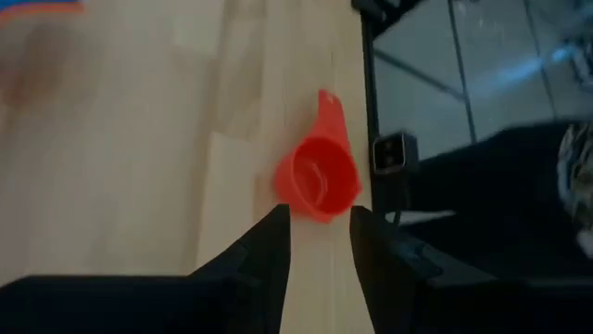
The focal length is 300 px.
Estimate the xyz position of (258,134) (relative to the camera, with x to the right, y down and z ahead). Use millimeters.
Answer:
(-40, -36, 304)

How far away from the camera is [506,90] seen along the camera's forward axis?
9.066 feet

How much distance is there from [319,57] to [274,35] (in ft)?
0.21

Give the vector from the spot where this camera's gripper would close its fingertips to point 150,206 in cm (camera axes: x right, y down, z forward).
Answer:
(-12.7, 1.0, 12.7)

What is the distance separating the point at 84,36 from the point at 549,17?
4.71m

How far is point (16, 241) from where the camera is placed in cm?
19.2

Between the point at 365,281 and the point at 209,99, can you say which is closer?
the point at 365,281

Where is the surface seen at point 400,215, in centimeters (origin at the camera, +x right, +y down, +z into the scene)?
(11.8, 5.3, 34.5)

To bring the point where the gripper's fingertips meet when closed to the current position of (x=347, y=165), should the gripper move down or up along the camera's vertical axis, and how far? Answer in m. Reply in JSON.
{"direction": "up", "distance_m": 0.023}

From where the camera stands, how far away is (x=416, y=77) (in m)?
2.05

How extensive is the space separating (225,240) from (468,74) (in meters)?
2.79

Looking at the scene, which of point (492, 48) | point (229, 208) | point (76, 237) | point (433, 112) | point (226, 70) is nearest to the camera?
point (76, 237)

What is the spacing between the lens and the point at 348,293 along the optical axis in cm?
31.0

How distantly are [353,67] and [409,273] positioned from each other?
38.1 centimetres

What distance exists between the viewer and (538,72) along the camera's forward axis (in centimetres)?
324.0

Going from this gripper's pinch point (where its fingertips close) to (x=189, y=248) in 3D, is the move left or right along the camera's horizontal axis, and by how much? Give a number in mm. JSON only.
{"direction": "left", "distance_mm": 99}

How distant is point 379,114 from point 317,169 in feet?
0.49

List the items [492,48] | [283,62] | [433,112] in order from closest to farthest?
[283,62] < [433,112] < [492,48]

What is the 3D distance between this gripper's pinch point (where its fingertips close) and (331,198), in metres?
0.19

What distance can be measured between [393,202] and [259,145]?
0.17 m

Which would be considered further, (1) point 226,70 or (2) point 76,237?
(1) point 226,70

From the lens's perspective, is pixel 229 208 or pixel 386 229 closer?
pixel 386 229

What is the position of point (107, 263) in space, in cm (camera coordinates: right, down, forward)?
(-13.7, 6.7, 21.3)

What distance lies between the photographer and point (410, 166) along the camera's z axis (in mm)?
330

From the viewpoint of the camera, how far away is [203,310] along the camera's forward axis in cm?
3.6

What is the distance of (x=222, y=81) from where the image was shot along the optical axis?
0.976 feet

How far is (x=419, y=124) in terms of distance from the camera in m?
1.93
